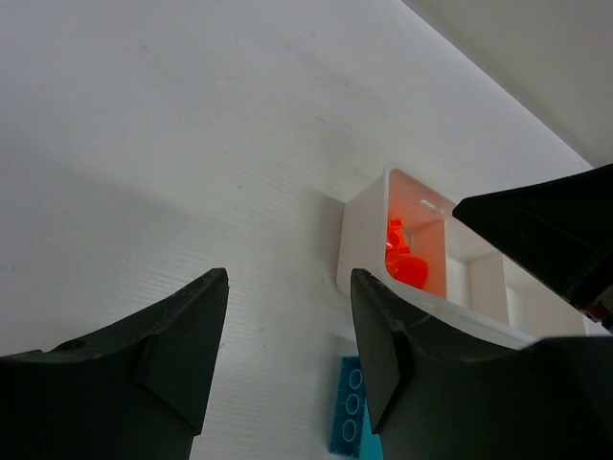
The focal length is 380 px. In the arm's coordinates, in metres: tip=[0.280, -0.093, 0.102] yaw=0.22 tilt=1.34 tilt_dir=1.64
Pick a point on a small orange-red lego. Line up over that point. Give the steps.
Small orange-red lego: pixel (405, 267)
Going straight down, the gripper lands at: (209, 317)
Error right in the picture ≈ 0.144 m
Error up in the picture ≈ 0.049 m
Picture right, in the arm's axes = (cos(yaw), sin(yaw)) = (cos(0.22), sin(0.22)) = (0.976, 0.218)
Picture up, in the arm's axes = (-sin(yaw), cos(yaw)) = (-0.218, 0.976)
Move = error right × picture right + error up × picture up = 0.144 × (0.976, 0.218) + 0.049 × (-0.218, 0.976) = (0.130, 0.079) m
New position = tip + move = (0.280, -0.093) + (0.130, 0.079) = (0.410, -0.014) m
Length of the move = √(0.130² + 0.079²) = 0.152 m
Lined up before the move (within 0.02 m)? 0.152 ≥ 0.02, so no
